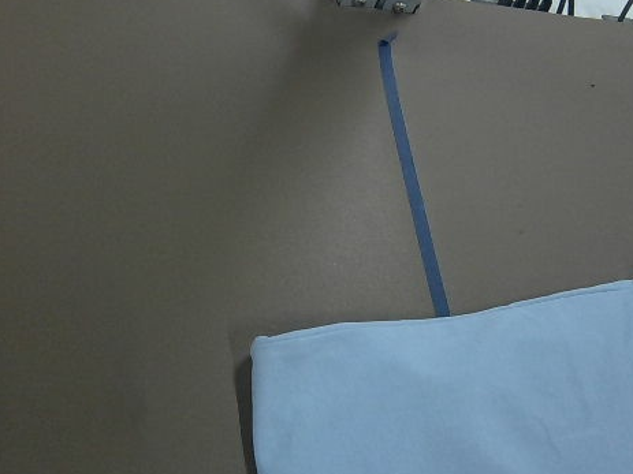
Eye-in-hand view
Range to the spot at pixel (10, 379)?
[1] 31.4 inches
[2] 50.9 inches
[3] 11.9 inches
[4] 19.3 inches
3
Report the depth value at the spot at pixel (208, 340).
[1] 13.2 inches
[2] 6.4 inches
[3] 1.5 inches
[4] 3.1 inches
1
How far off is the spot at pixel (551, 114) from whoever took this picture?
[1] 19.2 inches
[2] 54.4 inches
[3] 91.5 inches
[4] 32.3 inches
1
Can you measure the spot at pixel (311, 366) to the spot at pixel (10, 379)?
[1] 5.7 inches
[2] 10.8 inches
1
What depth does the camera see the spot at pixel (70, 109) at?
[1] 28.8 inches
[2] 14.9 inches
2
